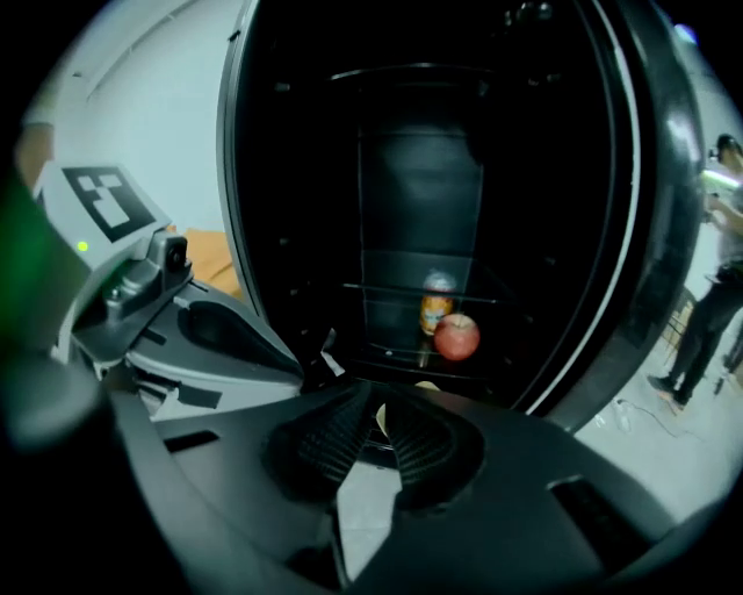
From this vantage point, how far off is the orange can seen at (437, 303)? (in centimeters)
Roughly 30.0 centimeters from the viewpoint.
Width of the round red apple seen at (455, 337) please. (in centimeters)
Somewhere near 7.3 centimeters.
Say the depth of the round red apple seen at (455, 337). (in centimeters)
24.9 centimeters.
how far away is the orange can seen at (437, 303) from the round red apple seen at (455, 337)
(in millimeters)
~71 millimeters
